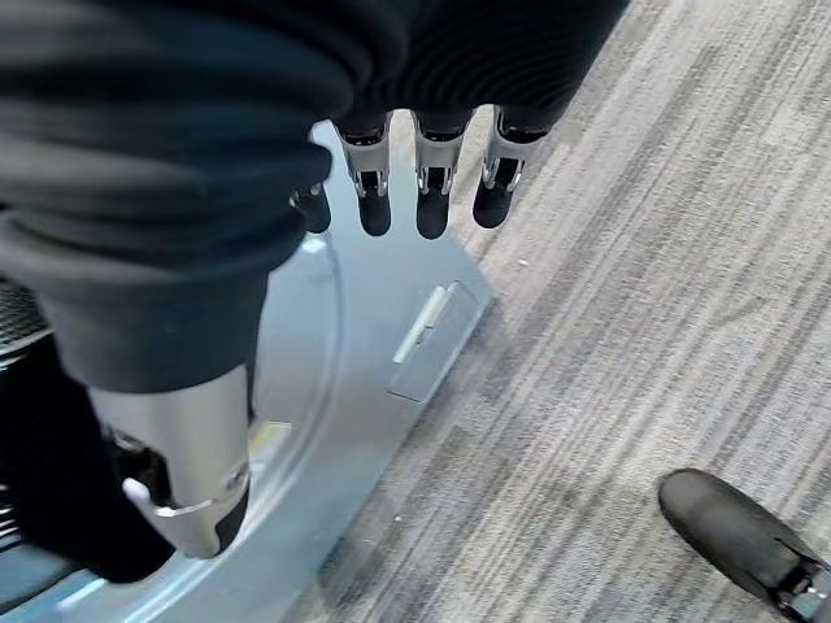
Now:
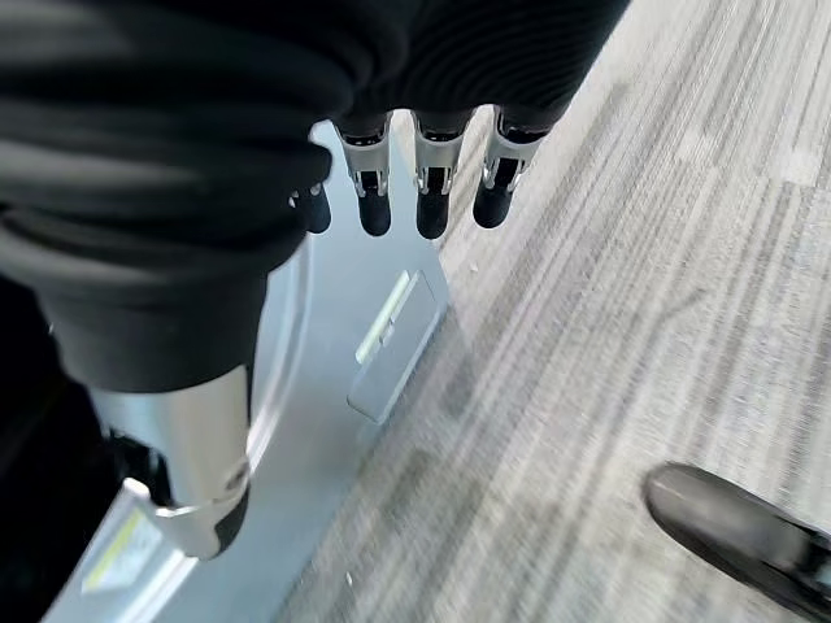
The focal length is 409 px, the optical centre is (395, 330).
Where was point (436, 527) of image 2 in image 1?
[468, 491]
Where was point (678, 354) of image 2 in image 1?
[719, 365]
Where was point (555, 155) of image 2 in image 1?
[623, 135]
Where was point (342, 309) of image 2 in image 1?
[374, 333]
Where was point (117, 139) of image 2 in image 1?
on the gripper
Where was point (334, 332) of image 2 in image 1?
[368, 351]
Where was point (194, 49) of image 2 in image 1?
on the gripper
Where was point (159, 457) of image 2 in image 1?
on the gripper
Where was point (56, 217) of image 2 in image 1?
on the gripper
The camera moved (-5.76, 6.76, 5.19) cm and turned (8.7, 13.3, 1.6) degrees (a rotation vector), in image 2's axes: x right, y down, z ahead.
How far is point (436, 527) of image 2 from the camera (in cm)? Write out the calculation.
Same point in image 1: (468, 491)
Lens distortion: small
Without the rotation = (468, 491) rotated by (-8.7, -13.3, -1.6) degrees = (380, 564)
Shift in x = 380 - 436 = -56 px
Pixels from centre = 380 - 395 = -15 px
Depth = (focal length * move right - pixels from centre * move ahead) / shift = (409 * (-5.76) - (-15) * 5.19) / (-56) = (-2355.84 - (-77.85)) / (-56) = -2277.99 / (-56) = 40.7 cm
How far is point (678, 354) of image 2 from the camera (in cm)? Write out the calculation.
Same point in image 1: (719, 365)
Lens distortion: small
Without the rotation = (719, 365) rotated by (-8.7, -13.3, -1.6) degrees = (593, 413)
Shift in x = 593 - 678 = -85 px
Pixels from centre = 593 - 395 = 198 px
Depth = (focal length * move right - pixels from centre * move ahead) / shift = (409 * (-5.76) - 198 * 5.19) / (-85) = (-2355.84 - 1027.62) / (-85) = -3383.46 / (-85) = 39.8 cm
